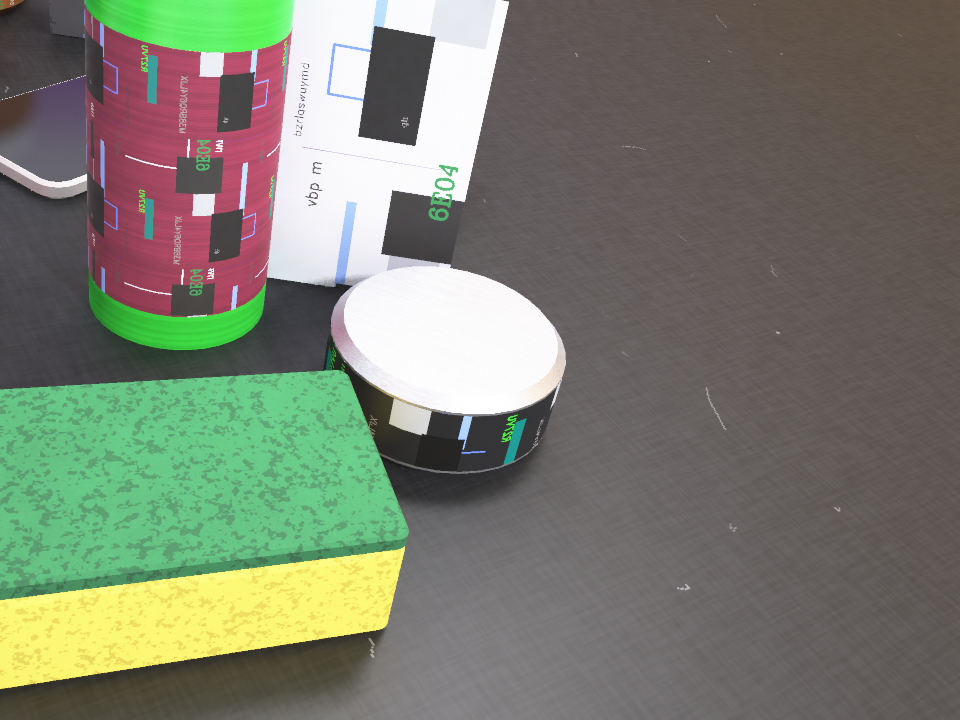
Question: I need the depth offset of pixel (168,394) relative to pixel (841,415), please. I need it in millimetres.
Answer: -135

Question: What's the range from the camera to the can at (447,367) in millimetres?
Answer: 361

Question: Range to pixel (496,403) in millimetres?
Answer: 354

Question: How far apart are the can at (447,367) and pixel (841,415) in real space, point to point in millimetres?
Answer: 185

